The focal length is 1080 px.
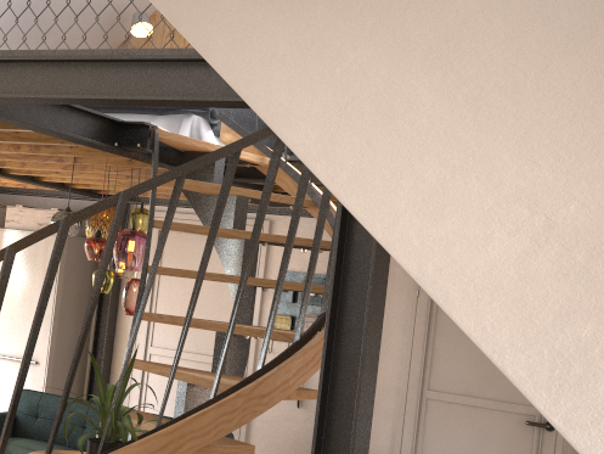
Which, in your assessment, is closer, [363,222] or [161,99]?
[363,222]

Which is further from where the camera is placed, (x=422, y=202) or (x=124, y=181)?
(x=124, y=181)

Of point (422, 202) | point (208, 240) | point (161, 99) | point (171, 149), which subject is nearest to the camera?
point (422, 202)

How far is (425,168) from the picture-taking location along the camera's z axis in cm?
138

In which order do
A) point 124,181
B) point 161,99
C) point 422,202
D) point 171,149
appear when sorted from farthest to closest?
point 124,181, point 171,149, point 161,99, point 422,202

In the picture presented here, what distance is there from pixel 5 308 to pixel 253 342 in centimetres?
223

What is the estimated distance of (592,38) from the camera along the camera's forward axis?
51.9 inches

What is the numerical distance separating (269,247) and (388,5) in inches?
292

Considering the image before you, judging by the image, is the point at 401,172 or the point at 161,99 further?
the point at 161,99

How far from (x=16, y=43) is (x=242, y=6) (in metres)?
7.68

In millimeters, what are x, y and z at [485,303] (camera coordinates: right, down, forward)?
(220, 93, 1336)

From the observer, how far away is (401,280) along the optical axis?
8.34 meters

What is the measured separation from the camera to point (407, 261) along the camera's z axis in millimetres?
1382

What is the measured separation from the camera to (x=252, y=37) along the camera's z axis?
1506 mm

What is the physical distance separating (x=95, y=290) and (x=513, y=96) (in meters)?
3.03

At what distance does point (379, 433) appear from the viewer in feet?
27.2

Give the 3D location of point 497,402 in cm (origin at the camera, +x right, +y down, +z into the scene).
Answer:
(140, 126, 794)

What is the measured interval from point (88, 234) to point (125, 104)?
281 cm

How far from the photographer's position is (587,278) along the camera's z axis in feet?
4.24

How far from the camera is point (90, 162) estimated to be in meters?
6.52

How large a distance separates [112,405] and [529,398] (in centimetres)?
306

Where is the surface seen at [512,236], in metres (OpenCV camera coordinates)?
(0.25, 0.01, 1.33)

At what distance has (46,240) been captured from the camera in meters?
9.05
